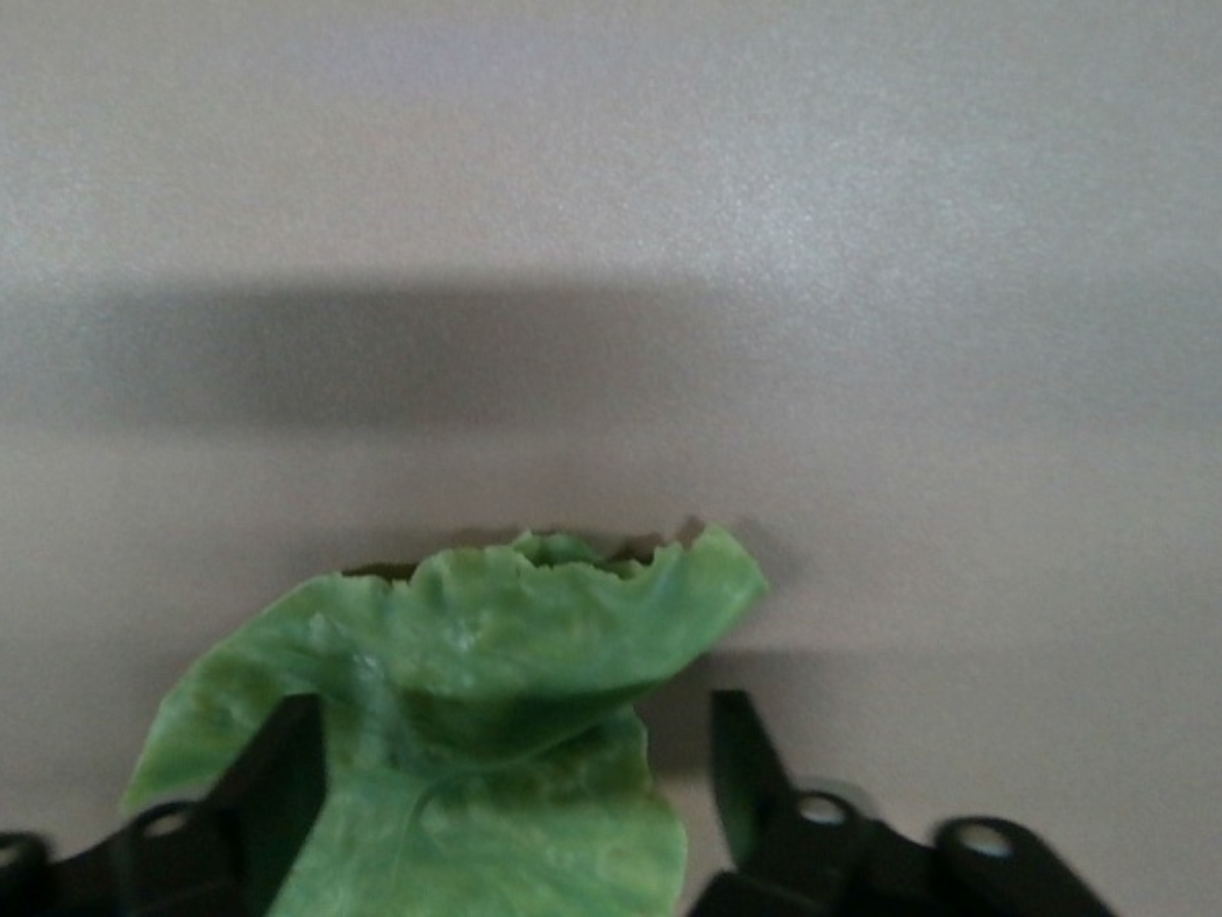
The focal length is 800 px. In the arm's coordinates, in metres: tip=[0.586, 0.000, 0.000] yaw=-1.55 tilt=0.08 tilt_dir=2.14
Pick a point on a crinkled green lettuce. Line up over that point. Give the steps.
Crinkled green lettuce: pixel (479, 680)
Where the gripper would land: (518, 715)
Error right in the image: about -0.004 m
Error up in the image: about 0.018 m
Image right, in the arm's axes = (cos(yaw), sin(yaw)) = (cos(-1.55), sin(-1.55)) = (0.021, -1.000)
Image up, in the arm's axes = (-sin(yaw), cos(yaw)) = (1.000, 0.021)
Move = error right * image right + error up * image up = -0.004 * (0.021, -1.000) + 0.018 * (1.000, 0.021) = (0.018, 0.004) m
Goal = tip + move = (0.586, 0.000) + (0.018, 0.004) = (0.604, 0.004) m
Distance to move = sqrt(0.018^2 + 0.004^2) = 0.018 m
Lined up to begin with (within 0.02 m)? 0.018 < 0.02, so yes
